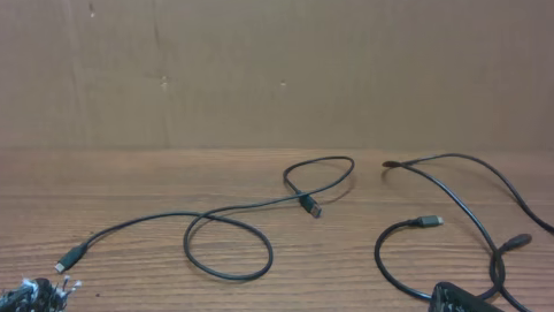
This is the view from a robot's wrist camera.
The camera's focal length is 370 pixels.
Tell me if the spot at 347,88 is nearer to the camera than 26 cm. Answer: Nope
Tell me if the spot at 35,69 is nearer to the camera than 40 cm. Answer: Nope
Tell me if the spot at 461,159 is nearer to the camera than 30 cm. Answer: Nope
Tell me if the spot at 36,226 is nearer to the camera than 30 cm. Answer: Nope
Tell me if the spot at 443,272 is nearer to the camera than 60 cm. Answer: Yep
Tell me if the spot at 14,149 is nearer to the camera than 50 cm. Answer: Nope
